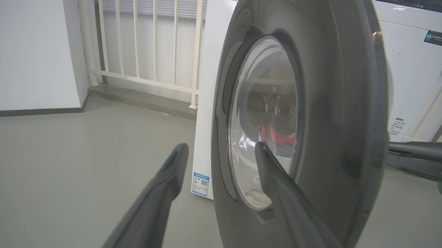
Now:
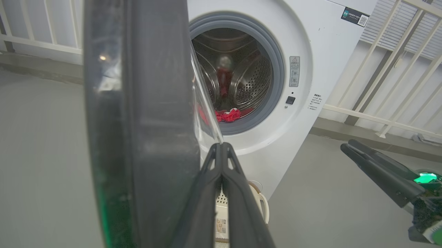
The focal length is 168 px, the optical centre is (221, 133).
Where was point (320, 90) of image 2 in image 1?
[404, 113]
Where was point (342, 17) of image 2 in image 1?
[425, 40]
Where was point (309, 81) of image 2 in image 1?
[390, 104]
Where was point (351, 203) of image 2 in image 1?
out of view
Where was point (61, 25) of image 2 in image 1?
[145, 63]
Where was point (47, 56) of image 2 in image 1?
[130, 87]
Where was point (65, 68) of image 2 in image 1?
[142, 96]
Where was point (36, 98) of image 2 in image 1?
[120, 119]
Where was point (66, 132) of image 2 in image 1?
[142, 147]
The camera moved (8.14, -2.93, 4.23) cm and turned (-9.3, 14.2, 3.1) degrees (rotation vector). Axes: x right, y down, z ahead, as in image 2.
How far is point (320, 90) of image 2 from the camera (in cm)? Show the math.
Match in image 1: (404, 113)
Lens distortion: too large to triangulate
Depth by eye ≈ 46.2 cm
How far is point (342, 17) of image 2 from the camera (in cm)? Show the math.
Match in image 1: (425, 40)
Lens distortion: too large to triangulate
Depth by eye ≈ 36.8 cm
